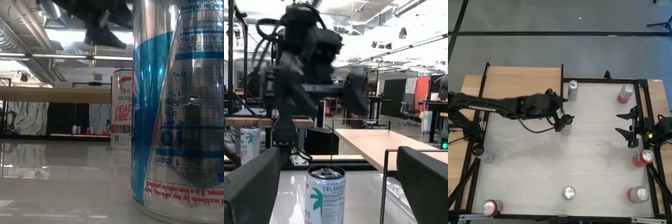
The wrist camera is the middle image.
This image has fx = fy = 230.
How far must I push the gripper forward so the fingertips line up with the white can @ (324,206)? 5.7 inches.
